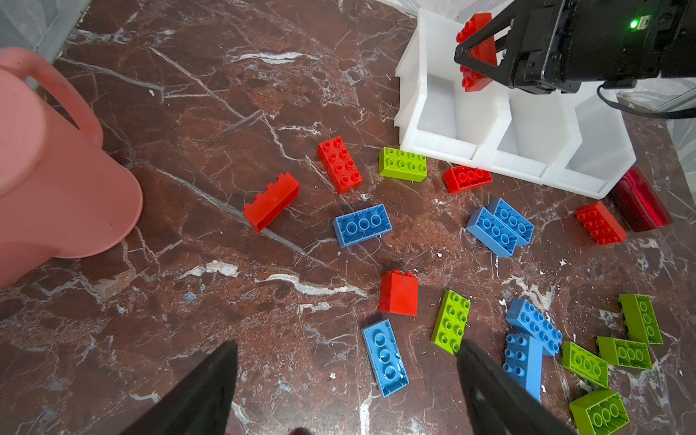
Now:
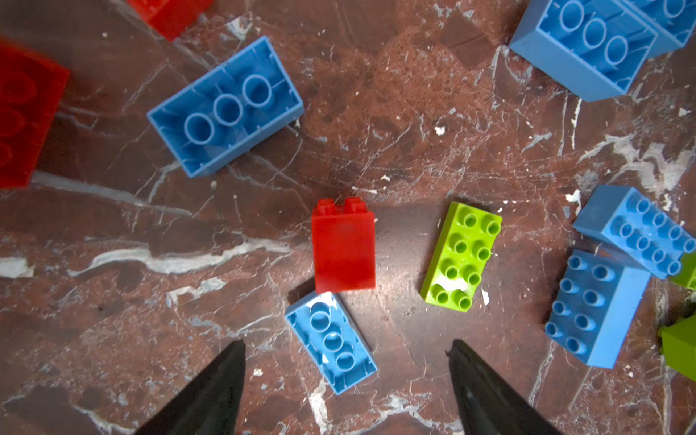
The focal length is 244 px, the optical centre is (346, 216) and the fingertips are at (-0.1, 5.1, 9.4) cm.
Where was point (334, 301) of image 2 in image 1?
[390, 327]
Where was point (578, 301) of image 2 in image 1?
[514, 360]
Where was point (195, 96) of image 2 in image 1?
[353, 216]
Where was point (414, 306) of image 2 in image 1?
[427, 349]
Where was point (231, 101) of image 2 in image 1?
[365, 221]
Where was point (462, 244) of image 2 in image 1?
[452, 310]
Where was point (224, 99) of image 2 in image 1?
[363, 219]
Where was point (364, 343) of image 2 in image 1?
[401, 362]
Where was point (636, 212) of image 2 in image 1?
[530, 311]
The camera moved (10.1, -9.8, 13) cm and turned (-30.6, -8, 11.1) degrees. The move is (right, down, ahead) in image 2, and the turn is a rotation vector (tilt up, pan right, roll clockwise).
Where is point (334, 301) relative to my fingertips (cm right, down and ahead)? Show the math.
Match in image 1: (390, 327)
Lens distortion: small
With the camera's turn undone = (390, 327) rotated by (30.6, 8, -11.1) degrees = (429, 179)
Shift in y = 179 - 301 = -122 px
Pixels from centre = 179 - 216 = -37 px
Depth = (focal length * move down - pixels from centre * move ahead) / shift = (244 * (-9.8) - (-37) * 13) / (-122) = (-2391.2 - (-481)) / (-122) = -1910.2 / (-122) = 15.7 cm
Right of the camera: about -0.8 cm
Down from the camera: about 5.1 cm
Offset = (right, down, depth) - fingertips = (-0.8, 5.1, 15.7) - (-0.1, 5.1, 9.4) = (-0.7, 0.0, 6.3) cm
If I closed now, would that point be between the fingertips? no
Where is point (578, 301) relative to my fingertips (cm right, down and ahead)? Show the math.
Match in image 1: (514, 360)
Lens distortion: small, but non-square pixels can throw off triangulation
Depth: about 16.5 cm
Right of the camera: about 15.7 cm
Down from the camera: about 5.4 cm
Offset = (right, down, depth) - fingertips = (15.7, 5.4, 16.5) - (-0.1, 5.1, 9.4) = (15.8, 0.3, 7.1) cm
If I closed now, would that point be between the fingertips? no
